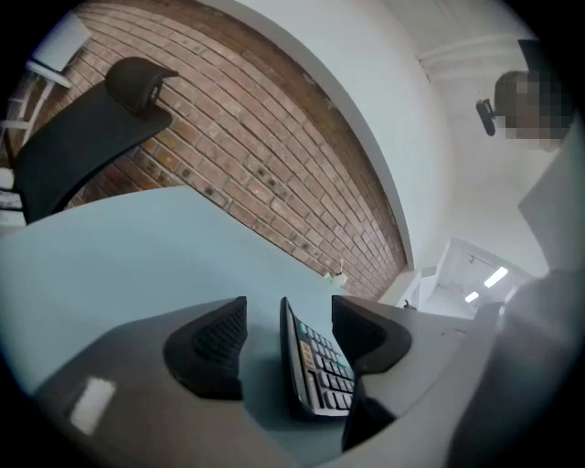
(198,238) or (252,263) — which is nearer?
(198,238)

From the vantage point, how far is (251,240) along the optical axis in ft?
1.46

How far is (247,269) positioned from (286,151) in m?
0.48

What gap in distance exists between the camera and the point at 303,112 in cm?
48.0

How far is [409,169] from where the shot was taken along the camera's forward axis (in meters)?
0.66

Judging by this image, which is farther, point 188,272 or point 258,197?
point 258,197

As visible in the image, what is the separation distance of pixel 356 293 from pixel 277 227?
101.7 centimetres

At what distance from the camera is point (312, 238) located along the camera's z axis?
27.89 inches

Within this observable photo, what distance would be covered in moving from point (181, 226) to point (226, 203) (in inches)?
12.13

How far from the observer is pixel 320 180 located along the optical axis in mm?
617

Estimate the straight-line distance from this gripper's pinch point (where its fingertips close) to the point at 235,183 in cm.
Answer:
49.5

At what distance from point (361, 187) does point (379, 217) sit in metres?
0.31

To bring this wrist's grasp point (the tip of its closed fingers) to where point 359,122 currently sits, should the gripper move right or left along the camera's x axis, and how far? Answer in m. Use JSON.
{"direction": "right", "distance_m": 0.287}

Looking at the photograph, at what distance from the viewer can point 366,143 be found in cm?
55.9

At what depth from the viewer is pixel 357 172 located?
2.250 ft

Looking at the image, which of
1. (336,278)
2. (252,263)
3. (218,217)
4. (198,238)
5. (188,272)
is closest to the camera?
(188,272)

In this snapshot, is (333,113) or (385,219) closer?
(333,113)

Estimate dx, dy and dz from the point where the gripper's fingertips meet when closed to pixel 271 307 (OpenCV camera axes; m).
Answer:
(-0.042, 0.071, 0.102)

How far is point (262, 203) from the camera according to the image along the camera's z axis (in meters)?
0.55

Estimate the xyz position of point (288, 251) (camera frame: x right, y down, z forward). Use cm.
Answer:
(-2.1, 9.4, 67.6)

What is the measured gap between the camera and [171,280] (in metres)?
0.11

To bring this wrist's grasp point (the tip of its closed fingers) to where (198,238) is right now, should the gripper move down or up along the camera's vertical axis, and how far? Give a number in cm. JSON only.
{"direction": "up", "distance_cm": 4.4}

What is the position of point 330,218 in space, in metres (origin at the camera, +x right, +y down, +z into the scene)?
(0.200, -0.073, 0.715)

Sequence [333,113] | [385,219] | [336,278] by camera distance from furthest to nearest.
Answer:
[385,219], [336,278], [333,113]

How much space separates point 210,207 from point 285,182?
1.006 ft

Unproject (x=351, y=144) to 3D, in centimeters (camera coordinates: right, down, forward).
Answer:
(30.4, -45.5, 61.4)

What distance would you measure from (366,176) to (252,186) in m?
0.65
